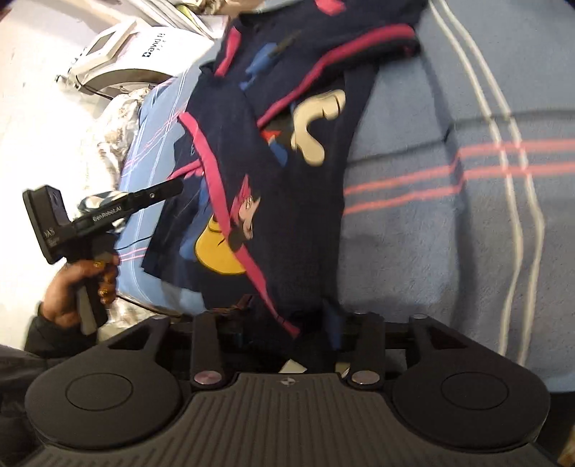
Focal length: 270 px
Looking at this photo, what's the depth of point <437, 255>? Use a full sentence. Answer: Along the camera's viewing axis, point <437, 255> is 149 millimeters out.
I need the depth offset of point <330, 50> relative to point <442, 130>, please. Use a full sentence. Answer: Subtracting the depth of point <442, 130> from that of point <330, 50> gives 55 millimeters.
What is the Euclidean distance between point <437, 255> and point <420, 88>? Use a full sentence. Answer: The segment joining point <437, 255> and point <420, 88> has a length of 131 millimeters.
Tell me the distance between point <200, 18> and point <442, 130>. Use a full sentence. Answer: As the crow flies, point <200, 18> to point <442, 130> is 1433 millimeters.
